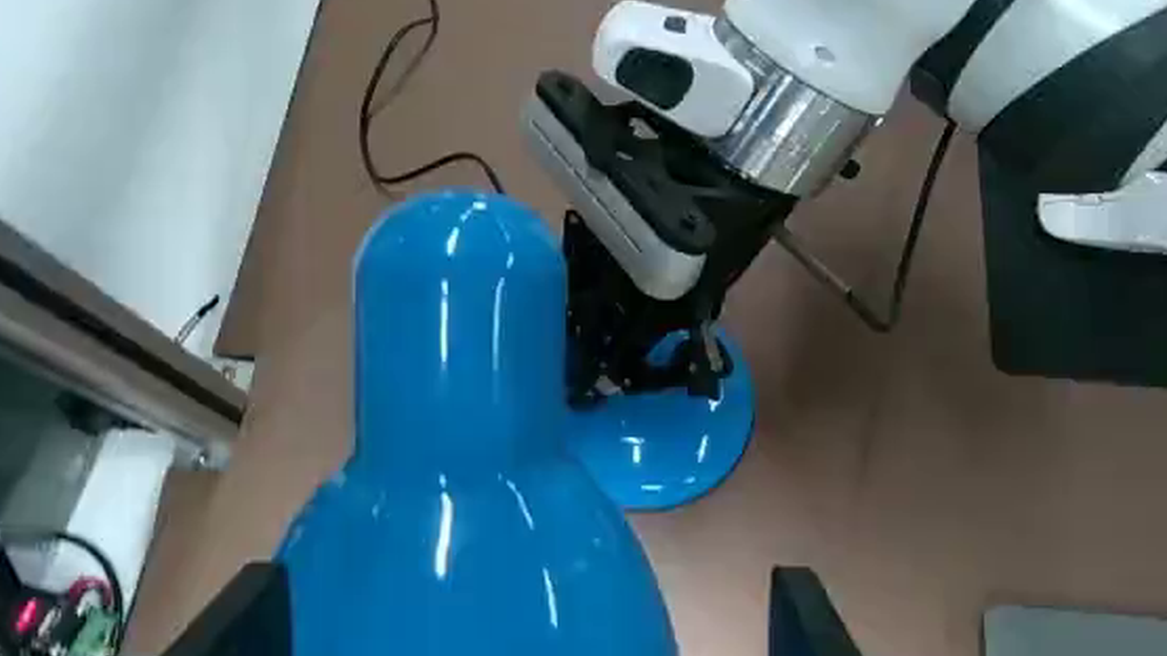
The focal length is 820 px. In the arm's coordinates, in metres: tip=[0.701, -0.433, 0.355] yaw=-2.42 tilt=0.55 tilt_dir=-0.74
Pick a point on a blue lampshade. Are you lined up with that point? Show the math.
Blue lampshade: at (486, 648)
Spot straight below the gripper: (541, 584)
Error right in the picture: about -0.010 m
Error up in the picture: about -0.013 m
Picture right, in the arm's axes = (cos(yaw), sin(yaw)) = (cos(-2.42), sin(-2.42)) = (-0.751, -0.661)
Picture up, in the arm's axes = (-sin(yaw), cos(yaw)) = (0.661, -0.751)
Move = error right * picture right + error up * picture up = -0.010 * (-0.751, -0.661) + (-0.013) * (0.661, -0.751) = (-0.001, 0.016) m
Goal = tip + move = (0.701, -0.433) + (-0.001, 0.016) = (0.700, -0.417) m
Length of the move = sqrt((-0.001)^2 + 0.016^2) = 0.016 m
Lined up (within 0.02 m)? 0.016 < 0.02, so yes
